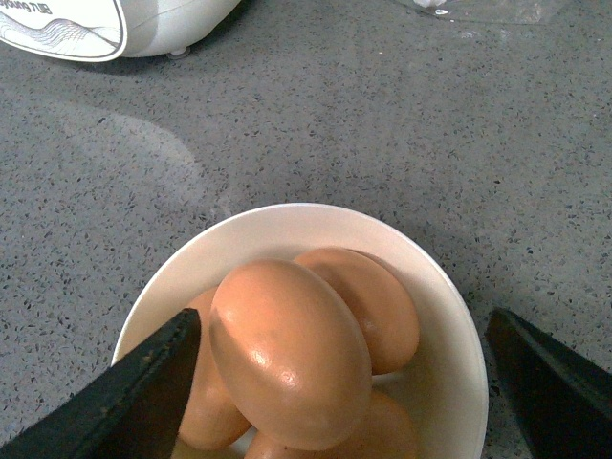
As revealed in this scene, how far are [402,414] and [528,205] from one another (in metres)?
0.13

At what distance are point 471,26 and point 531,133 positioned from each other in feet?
0.37

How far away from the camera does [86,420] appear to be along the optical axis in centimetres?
6.3

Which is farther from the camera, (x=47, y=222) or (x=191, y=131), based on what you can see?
(x=191, y=131)

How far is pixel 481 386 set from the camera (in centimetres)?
10.9

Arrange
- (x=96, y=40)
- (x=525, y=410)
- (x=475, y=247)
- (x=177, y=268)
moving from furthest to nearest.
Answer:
(x=96, y=40) > (x=475, y=247) > (x=177, y=268) > (x=525, y=410)

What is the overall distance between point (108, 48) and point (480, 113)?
0.24m

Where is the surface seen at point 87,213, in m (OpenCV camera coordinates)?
(-0.126, -0.012, 0.217)

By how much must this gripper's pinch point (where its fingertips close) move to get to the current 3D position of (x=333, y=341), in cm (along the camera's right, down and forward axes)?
(-0.1, 0.5, -0.4)

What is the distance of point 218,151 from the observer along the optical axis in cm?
23.4

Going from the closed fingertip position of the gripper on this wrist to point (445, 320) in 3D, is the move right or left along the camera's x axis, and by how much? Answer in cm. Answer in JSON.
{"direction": "right", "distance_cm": 3.7}

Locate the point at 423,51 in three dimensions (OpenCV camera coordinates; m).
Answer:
(0.083, -0.131, 0.271)

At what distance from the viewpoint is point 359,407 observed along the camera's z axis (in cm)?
9.6

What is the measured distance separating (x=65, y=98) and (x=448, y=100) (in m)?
0.27

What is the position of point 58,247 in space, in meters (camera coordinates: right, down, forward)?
(-0.136, 0.007, 0.207)

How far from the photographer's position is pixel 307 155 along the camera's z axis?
0.742 ft

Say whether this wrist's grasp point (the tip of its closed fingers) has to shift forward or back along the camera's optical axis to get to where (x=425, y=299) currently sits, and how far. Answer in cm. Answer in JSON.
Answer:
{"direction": "forward", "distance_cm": 3.1}

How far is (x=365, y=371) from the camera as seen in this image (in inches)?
4.00

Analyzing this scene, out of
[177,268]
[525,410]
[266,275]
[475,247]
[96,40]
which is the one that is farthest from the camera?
[96,40]

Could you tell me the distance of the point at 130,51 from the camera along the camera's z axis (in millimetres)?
247

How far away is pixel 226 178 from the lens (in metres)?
0.22

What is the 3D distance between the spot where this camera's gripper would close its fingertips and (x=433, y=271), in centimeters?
4.6

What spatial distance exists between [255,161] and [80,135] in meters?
0.13

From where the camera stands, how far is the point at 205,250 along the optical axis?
144 mm

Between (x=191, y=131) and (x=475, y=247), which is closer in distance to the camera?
(x=475, y=247)

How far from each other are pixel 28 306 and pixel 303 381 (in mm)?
170

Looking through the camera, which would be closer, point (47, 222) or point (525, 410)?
point (525, 410)
